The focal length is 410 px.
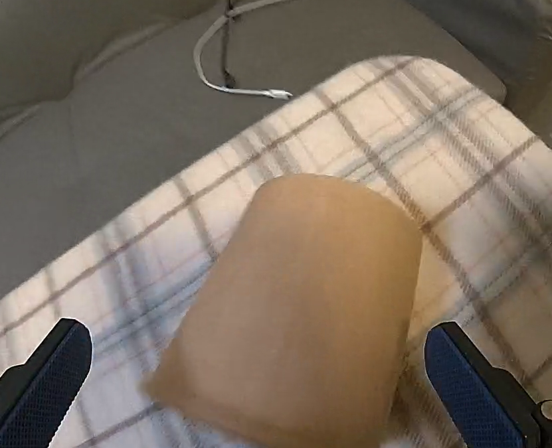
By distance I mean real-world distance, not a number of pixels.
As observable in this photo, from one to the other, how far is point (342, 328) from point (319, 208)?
3.9 cm

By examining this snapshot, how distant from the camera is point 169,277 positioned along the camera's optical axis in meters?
0.213

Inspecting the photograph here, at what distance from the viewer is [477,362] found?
8.7 centimetres

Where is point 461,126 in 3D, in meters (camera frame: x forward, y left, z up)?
(0.213, -0.107, 0.055)

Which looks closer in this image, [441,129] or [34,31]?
[441,129]

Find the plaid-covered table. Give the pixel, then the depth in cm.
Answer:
(505, 219), 18.4 cm

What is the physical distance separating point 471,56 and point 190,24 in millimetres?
463

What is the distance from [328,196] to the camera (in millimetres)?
132

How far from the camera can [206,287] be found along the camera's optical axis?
13.2 centimetres

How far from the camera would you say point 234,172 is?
233mm

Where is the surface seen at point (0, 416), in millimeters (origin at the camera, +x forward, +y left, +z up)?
(61, 54, -39)

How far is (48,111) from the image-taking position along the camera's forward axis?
63.6cm

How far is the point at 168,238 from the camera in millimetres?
223

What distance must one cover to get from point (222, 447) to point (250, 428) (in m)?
0.093

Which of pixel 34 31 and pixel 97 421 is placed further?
pixel 34 31

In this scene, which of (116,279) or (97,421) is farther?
(116,279)

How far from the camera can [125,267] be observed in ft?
0.727

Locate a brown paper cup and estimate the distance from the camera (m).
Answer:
[299,318], 0.109 m

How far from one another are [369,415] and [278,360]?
3.2 centimetres
